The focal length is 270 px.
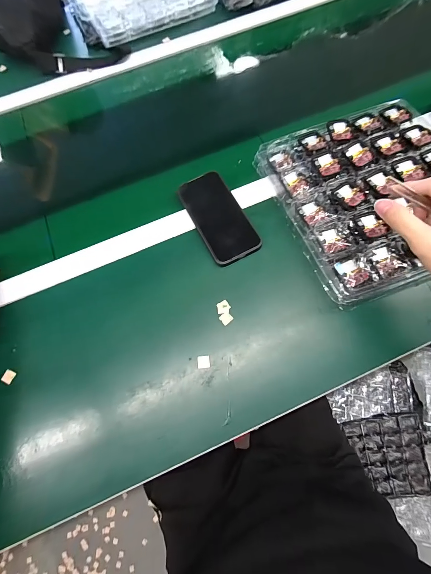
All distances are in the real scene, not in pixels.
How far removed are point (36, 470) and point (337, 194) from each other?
546 millimetres

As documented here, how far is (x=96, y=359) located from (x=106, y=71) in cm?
62.6

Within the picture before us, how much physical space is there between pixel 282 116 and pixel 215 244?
93.80 inches

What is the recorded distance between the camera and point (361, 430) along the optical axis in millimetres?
847

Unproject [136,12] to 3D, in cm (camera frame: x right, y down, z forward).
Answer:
(-16.6, -58.3, 58.2)

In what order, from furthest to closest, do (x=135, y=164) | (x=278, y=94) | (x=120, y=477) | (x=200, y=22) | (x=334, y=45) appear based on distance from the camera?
1. (x=278, y=94)
2. (x=334, y=45)
3. (x=135, y=164)
4. (x=200, y=22)
5. (x=120, y=477)

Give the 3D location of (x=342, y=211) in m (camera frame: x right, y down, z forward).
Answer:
(0.184, -0.110, 0.392)

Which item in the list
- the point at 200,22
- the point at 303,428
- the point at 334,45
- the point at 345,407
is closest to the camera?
the point at 303,428

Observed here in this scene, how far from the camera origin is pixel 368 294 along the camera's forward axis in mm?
371

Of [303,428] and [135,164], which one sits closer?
[303,428]

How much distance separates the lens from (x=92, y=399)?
14.27 inches

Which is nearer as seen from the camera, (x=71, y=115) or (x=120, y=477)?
(x=120, y=477)

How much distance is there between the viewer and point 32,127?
43.82 inches

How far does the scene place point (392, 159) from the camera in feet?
1.363

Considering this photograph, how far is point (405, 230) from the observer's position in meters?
0.275

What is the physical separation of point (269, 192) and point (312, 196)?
0.223 ft

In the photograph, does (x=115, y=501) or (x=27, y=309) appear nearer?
(x=27, y=309)

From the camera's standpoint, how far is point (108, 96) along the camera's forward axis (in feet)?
3.682

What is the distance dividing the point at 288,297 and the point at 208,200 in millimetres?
193

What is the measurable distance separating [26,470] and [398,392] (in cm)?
107.0

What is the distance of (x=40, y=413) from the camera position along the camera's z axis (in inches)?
14.20

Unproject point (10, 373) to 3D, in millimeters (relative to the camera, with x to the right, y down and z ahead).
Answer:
(-284, 120, 378)

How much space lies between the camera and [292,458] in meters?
0.445
